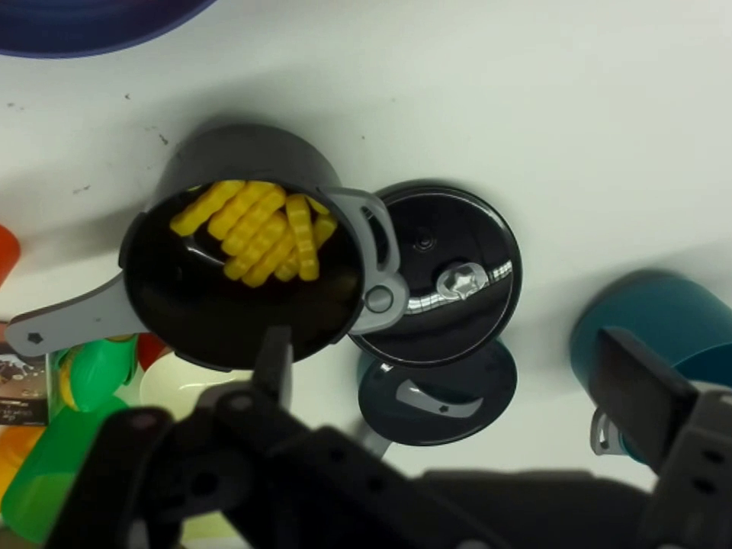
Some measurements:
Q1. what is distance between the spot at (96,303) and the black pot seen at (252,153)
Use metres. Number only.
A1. 0.108

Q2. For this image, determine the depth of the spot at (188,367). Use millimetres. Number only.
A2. 350

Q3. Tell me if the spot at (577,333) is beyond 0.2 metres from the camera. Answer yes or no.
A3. Yes

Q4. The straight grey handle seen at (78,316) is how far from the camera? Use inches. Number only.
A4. 10.7

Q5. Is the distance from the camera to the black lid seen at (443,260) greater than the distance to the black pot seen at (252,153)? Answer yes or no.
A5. Yes

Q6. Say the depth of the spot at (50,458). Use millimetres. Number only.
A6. 330

